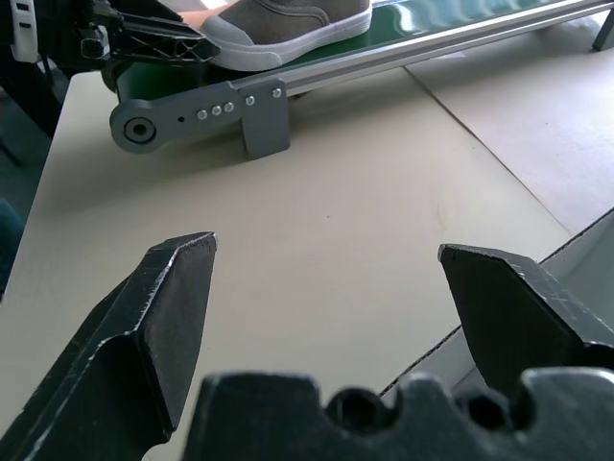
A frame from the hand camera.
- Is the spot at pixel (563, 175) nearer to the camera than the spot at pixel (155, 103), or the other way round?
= spot at pixel (155, 103)
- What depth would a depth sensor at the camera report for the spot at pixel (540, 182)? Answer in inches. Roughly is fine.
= 12
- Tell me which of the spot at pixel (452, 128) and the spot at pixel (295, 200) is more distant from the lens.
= spot at pixel (452, 128)
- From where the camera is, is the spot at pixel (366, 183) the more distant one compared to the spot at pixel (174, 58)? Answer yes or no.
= yes
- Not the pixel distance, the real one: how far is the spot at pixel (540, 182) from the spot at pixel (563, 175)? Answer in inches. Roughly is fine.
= 1
